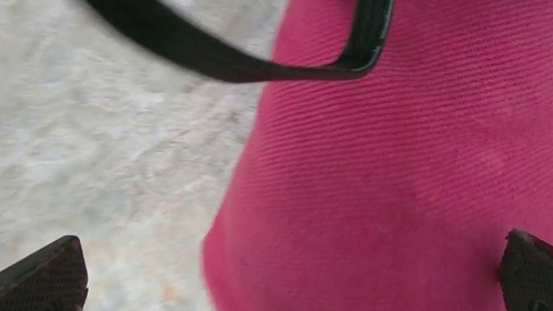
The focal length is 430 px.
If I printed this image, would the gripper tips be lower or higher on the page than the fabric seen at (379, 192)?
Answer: The gripper tips are lower in the image.
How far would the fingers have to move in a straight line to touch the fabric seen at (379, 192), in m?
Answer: From the fingertips, the distance to the fabric seen at (379, 192) comes to 0.025m.
